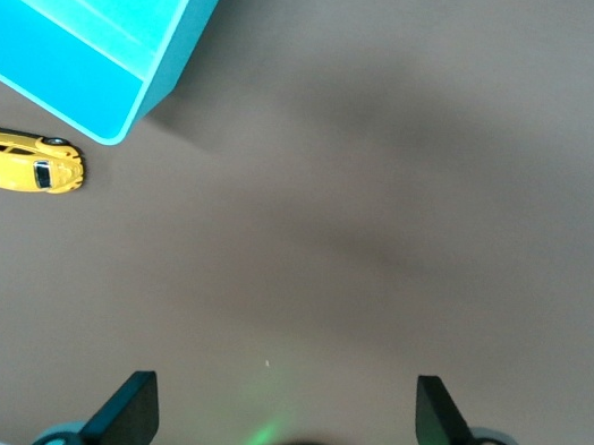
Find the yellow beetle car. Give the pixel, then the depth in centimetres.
column 19, row 160, 37.4 cm
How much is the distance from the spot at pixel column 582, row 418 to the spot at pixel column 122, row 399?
53.5 cm
